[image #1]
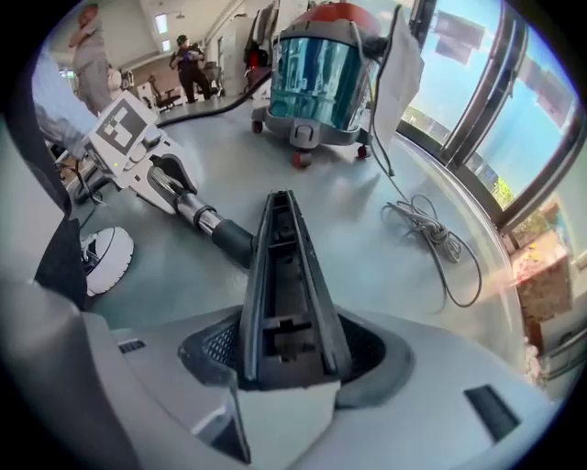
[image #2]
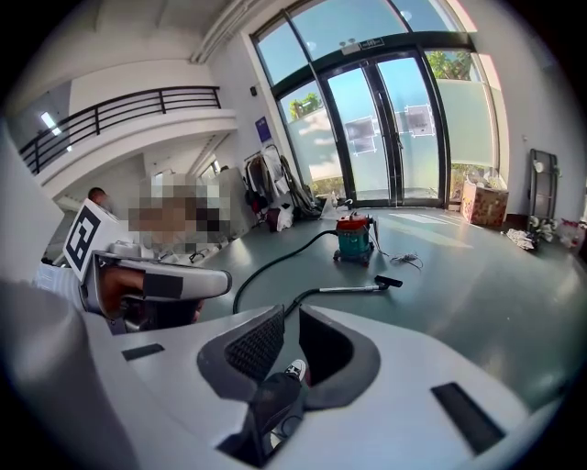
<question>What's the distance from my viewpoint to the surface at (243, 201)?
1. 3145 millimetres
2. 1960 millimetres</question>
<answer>1</answer>
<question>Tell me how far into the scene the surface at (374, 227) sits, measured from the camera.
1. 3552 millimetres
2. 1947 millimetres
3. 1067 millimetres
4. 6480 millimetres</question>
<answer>3</answer>
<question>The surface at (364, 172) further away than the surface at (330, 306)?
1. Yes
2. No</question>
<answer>1</answer>
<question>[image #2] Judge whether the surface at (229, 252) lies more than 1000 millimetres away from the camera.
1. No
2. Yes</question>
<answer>2</answer>
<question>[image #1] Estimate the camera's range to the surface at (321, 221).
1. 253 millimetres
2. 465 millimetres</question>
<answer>1</answer>
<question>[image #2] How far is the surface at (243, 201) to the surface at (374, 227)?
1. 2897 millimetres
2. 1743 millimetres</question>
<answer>1</answer>
